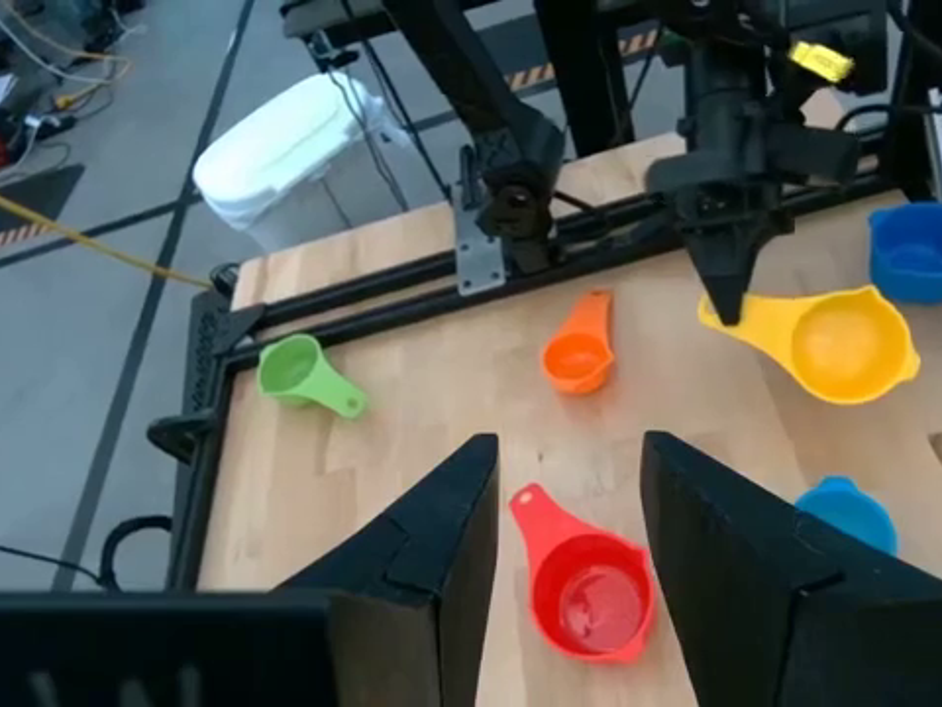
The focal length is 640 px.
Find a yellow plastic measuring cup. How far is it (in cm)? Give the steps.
Location: (833, 334)
Edges: (806, 297), (811, 391)
Apparent size = √((811 - 806)² + (391 - 297)²) = 94 px
Actual size ≈ 6.3 cm
Distance from the camera = focal length × actual size / apparent size = 640 × 6.3 / 94 = 42.9 cm
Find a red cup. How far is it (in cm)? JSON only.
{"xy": [593, 611], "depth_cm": 46.5}
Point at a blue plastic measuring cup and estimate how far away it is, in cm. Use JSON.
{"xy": [933, 248], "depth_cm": 52.3}
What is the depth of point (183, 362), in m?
2.065
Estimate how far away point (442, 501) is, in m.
0.078
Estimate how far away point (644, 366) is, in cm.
57.4
